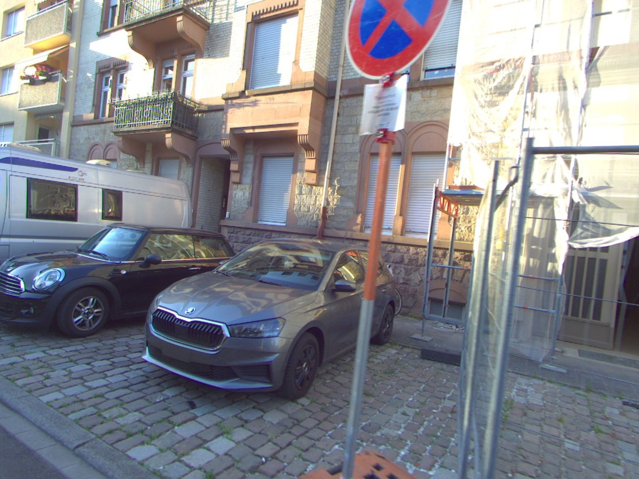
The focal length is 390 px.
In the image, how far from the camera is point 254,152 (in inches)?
436

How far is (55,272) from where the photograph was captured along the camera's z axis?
4.70 metres

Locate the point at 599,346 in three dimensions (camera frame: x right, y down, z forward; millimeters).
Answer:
(5167, 1905, 7287)

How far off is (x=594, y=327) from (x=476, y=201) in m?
3.31

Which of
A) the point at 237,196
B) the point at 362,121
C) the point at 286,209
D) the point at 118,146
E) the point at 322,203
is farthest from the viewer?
the point at 118,146

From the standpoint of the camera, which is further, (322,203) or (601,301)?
(322,203)

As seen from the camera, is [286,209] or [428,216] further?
[286,209]

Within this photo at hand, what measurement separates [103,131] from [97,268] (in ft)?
40.0

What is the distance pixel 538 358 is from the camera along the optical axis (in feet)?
18.9

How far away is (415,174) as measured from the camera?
8887 millimetres

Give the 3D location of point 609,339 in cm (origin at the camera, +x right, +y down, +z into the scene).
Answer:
(531, 176, 726)

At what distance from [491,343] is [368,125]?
606cm

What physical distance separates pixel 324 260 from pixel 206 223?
887 centimetres

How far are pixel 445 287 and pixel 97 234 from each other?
254 inches

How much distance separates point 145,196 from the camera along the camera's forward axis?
332 inches

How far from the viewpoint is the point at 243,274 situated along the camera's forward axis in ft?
15.1

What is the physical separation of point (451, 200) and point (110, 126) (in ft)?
43.6

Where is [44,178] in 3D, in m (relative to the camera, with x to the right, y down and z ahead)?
(-4.73, -1.01, 6.74)

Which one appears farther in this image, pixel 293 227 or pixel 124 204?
pixel 293 227

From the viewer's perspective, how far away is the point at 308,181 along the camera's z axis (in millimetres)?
9966

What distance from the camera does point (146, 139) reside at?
1286 cm

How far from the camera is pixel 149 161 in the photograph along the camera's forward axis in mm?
13457

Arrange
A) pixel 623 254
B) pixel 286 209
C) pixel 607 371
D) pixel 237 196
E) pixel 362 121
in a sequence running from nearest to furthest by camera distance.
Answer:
pixel 362 121 → pixel 607 371 → pixel 623 254 → pixel 286 209 → pixel 237 196
